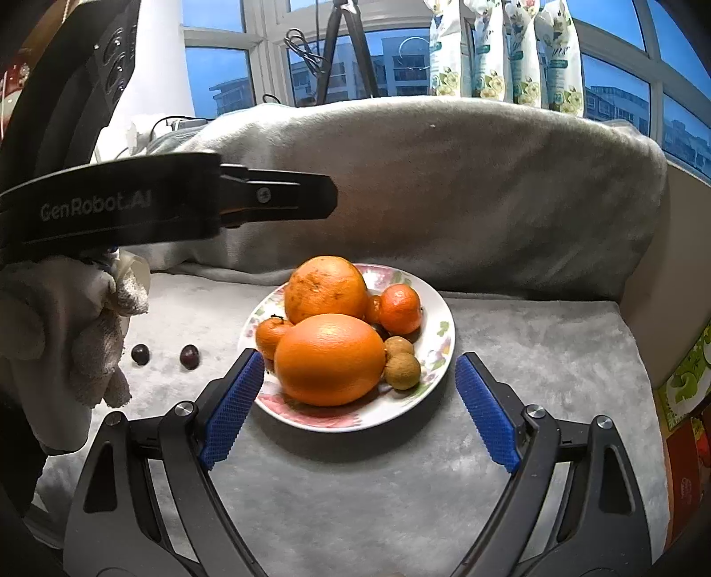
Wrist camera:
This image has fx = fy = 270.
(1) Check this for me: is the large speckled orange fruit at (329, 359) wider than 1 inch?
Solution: Yes
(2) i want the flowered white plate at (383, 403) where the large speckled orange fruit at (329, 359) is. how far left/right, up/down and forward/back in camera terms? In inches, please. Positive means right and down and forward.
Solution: (-1.3, -1.3, -0.4)
